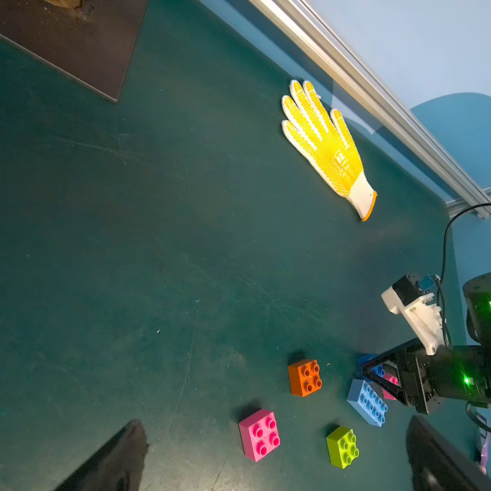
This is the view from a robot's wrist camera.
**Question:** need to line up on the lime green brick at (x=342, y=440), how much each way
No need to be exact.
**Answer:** right: 8 cm; down: 25 cm

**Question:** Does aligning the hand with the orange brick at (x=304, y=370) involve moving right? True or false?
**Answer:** true

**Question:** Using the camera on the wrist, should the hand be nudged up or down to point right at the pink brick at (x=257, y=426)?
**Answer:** down

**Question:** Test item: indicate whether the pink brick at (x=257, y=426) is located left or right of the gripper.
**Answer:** left

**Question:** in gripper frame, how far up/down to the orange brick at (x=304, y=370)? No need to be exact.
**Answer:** down: 16 cm

